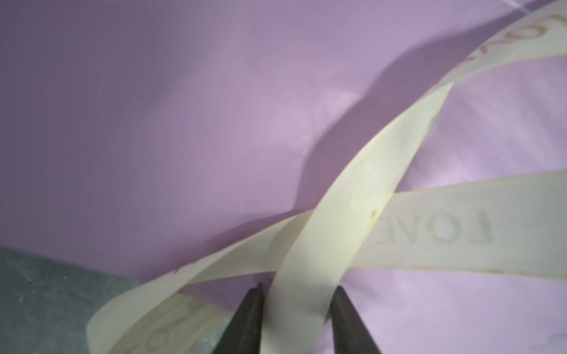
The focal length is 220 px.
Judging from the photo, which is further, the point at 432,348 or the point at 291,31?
the point at 432,348

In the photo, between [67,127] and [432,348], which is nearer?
[67,127]

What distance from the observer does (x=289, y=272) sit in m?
0.079

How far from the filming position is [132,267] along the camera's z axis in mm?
81

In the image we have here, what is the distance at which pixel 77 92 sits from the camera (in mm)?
70

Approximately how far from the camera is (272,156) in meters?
0.079

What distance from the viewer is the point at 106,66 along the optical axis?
0.070m

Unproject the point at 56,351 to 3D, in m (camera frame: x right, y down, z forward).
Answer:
(-0.130, 0.094, 0.133)

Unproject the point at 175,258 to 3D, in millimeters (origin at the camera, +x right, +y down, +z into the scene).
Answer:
(-40, 28, 83)

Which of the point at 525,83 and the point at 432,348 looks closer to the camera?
the point at 525,83

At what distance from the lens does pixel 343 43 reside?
71 millimetres

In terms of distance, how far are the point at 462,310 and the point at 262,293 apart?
0.085 m

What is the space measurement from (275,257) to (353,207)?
0.109 ft

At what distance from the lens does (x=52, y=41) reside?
6.7 centimetres

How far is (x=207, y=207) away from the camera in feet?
0.266

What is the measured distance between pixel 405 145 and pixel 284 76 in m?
0.045

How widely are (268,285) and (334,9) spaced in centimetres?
9.4

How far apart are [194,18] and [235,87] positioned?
0.022 meters

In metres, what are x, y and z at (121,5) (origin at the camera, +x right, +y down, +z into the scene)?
(-0.048, -0.048, 0.067)

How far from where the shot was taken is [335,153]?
0.079m

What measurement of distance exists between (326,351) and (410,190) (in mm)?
57
